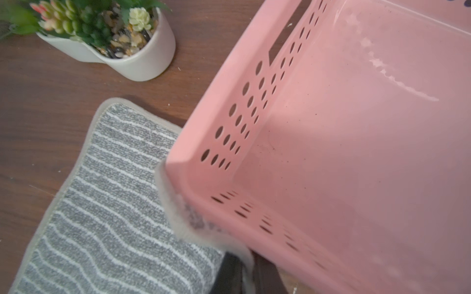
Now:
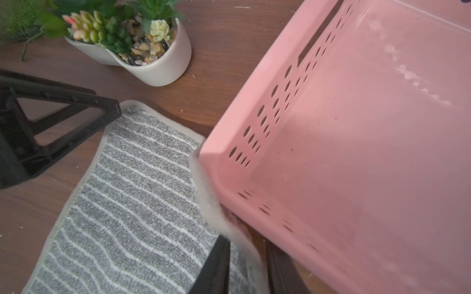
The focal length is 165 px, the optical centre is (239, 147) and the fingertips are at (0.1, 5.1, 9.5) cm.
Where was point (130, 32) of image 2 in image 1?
[108, 24]
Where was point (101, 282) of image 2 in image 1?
[87, 291]
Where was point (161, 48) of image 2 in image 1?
[143, 39]
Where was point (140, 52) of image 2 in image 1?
[121, 45]
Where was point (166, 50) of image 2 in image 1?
[148, 40]
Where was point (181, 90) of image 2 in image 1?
[167, 84]
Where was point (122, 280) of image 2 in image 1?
[110, 288]
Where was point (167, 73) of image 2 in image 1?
[150, 66]
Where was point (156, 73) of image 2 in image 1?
[139, 66]
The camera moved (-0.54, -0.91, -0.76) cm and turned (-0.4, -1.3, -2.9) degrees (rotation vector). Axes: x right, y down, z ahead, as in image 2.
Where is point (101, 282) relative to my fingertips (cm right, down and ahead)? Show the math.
In image 1: (87, 291)
Lens distortion: small
Without the rotation = (87, 291) rotated by (0.4, 1.3, 2.9) degrees = (88, 278)
Parallax in x = 88 - 101 = -13 px
Pixels from centre = 88 - 239 = -151 px
Depth = (focal length * move right - pixels from centre * move ahead) / parallax = (165 * (-0.54) - (-151) * (-0.76)) / (-13) = (-89.1 - 114.76) / (-13) = -203.86 / (-13) = 15.7 cm
Right of the camera ≈ -13.2 cm
Down from the camera ≈ 12.0 cm
From the fingertips = (right, down, depth) - fingertips = (-13.2, 12.0, 15.7) - (0.1, 5.1, 9.5) = (-13.3, 6.9, 6.2) cm
Between the fingers? no
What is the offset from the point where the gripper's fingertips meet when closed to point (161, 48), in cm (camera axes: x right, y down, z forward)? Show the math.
In image 1: (143, 39)
Lens distortion: small
Without the rotation = (143, 39) rotated by (0.4, 1.3, 2.9) degrees = (153, 34)
Parallax in y = 34 - 48 = -14 px
Pixels from centre = 34 - 147 = -113 px
Depth = (focal length * move down - pixels from centre * move ahead) / parallax = (165 * (-0.91) - (-113) * (-0.76)) / (-14) = (-150.15 - 85.88) / (-14) = -236.03 / (-14) = 16.9 cm
Right of the camera ≈ -8.0 cm
Down from the camera ≈ -9.5 cm
From the fingertips = (right, down, depth) - fingertips = (-8.0, -9.5, 16.9) - (0.1, 5.1, 9.5) = (-8.1, -14.6, 7.4) cm
Between the fingers? no
